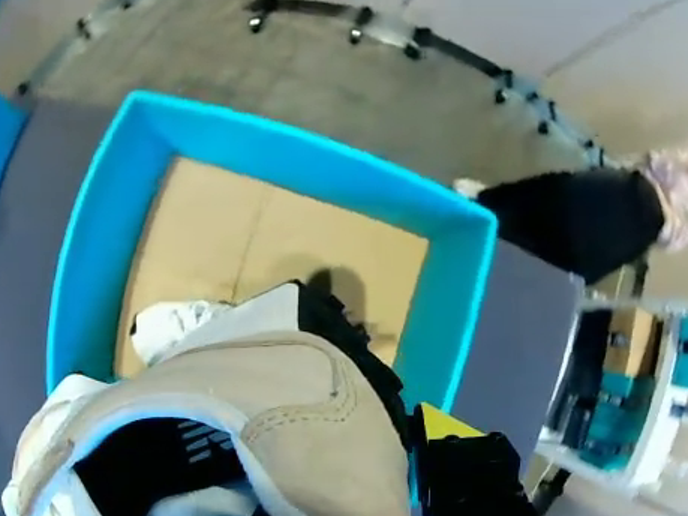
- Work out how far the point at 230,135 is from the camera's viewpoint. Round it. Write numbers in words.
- eleven inches
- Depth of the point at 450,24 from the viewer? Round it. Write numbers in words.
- forty-six inches
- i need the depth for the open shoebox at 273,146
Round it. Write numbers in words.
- eleven inches
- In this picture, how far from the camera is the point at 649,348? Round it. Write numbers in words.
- thirty-one inches
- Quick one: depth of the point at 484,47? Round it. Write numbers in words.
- forty-nine inches
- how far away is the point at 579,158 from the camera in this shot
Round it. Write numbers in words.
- fifty-eight inches
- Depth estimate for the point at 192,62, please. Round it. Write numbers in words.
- forty-five inches
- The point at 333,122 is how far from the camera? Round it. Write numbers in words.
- forty-eight inches
